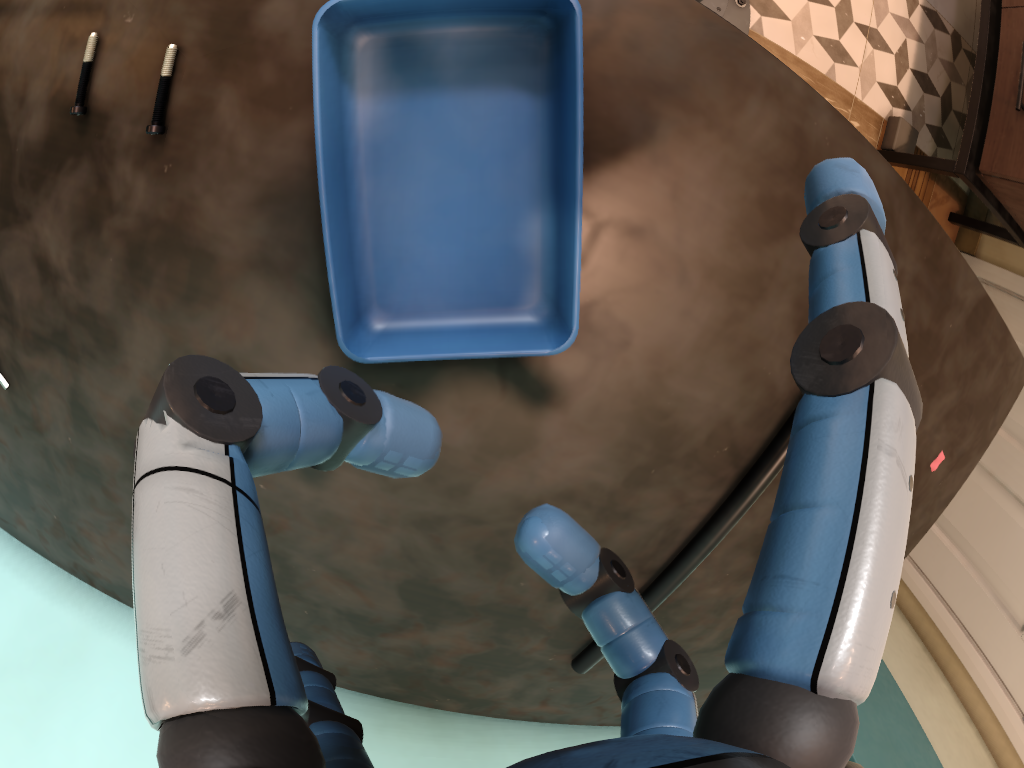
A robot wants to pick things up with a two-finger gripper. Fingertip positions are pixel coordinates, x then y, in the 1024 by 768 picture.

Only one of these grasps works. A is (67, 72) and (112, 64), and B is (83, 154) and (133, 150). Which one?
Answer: A

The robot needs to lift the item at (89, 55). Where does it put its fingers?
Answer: [[68, 81], [107, 80]]

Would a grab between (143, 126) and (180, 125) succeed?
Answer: Yes

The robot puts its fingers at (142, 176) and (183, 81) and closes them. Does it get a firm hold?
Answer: No

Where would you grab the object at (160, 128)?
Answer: [[130, 98], [203, 94]]

